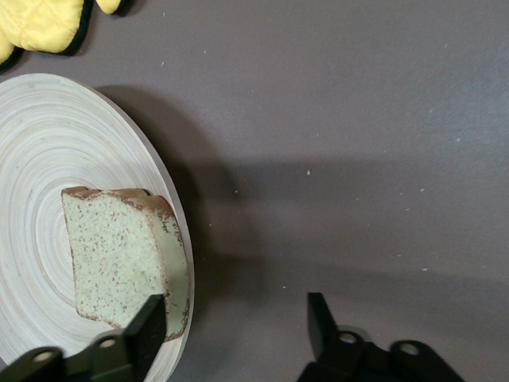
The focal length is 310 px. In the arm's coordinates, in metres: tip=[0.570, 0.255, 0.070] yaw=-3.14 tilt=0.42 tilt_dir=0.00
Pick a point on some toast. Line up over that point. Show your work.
Toast: at (119, 255)
Going straight down, the gripper lands at: (280, 261)
Gap right in the image: about -0.106 m
Gap up in the image: about 0.007 m
Image right, in the arm's axes = (cos(yaw), sin(yaw)) = (cos(-3.14), sin(-3.14)) = (-1.000, -0.002)
Image up, in the arm's axes = (-sin(yaw), cos(yaw)) = (0.002, -1.000)
Move = gap right * image right + gap up * image up = -0.106 * (-1.000, -0.002) + 0.007 * (0.002, -1.000) = (0.106, -0.007) m
Target = tip + move = (0.570, 0.255) + (0.106, -0.007) = (0.676, 0.248) m
Length of the move = sqrt(0.106^2 + (-0.007)^2) = 0.106 m
Lined up before moving (within 0.02 m)? 0.106 >= 0.02, so no
